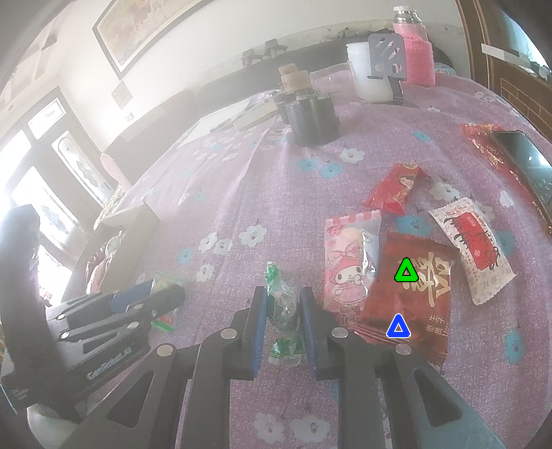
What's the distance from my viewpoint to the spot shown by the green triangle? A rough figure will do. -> 10 cm
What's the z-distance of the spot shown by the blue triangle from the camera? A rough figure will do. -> 8 cm
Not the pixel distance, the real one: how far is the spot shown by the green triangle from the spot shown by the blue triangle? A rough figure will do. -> 3 cm
